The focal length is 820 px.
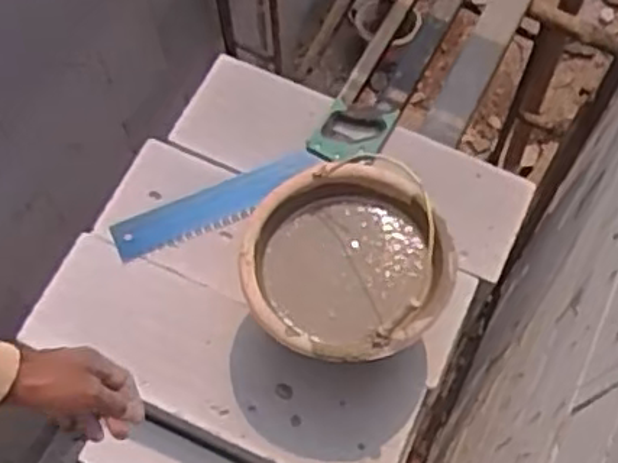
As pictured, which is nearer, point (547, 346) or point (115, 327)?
point (115, 327)

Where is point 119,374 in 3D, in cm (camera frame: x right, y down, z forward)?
(-17.2, 12.9, 74.9)

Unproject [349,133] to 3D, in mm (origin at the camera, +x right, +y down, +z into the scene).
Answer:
(72, -174, 1463)

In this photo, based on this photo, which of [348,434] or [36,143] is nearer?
[348,434]

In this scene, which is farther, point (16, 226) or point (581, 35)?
point (16, 226)

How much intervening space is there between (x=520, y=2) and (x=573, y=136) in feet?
1.862

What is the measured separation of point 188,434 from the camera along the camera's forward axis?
1326 mm

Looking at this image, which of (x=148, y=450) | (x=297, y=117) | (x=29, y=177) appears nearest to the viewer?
(x=148, y=450)

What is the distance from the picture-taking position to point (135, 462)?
1.343 metres

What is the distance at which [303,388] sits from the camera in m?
1.289

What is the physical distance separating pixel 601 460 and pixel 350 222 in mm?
570

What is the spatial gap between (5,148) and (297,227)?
1276mm

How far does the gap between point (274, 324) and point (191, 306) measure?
0.780ft

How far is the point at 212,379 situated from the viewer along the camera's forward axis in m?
1.296

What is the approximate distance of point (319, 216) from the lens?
1250 millimetres

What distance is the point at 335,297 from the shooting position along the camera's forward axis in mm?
1192

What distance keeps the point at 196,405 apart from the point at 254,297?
24.2 cm

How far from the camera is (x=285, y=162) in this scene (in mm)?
1427

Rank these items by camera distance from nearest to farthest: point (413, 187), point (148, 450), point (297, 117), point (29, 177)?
point (413, 187) → point (148, 450) → point (297, 117) → point (29, 177)

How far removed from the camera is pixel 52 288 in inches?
52.78

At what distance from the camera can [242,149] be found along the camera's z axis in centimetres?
148.7

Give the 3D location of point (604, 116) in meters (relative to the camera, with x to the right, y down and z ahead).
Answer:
(0.842, -0.328, 2.324)

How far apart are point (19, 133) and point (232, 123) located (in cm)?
99.5
